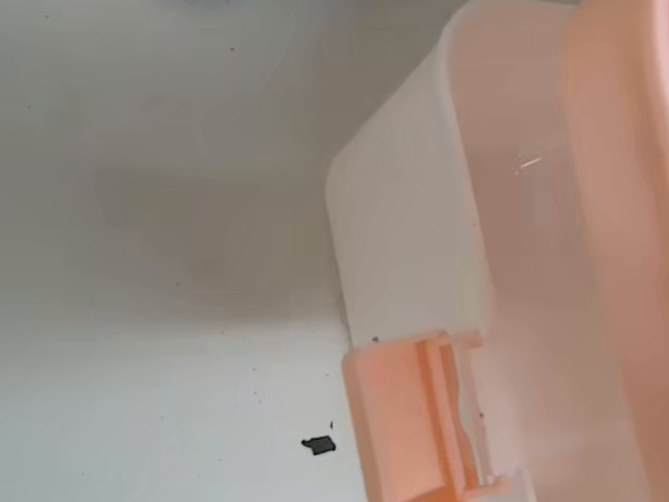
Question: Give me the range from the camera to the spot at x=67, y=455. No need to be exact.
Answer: Approx. 27 cm

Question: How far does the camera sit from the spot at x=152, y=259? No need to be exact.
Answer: Approx. 28 cm

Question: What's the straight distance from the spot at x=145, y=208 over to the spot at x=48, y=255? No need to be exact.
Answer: Approx. 3 cm

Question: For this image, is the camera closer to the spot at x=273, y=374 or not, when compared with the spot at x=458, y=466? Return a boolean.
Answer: False

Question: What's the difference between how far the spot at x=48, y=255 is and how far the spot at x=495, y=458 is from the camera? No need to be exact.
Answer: Approx. 9 cm

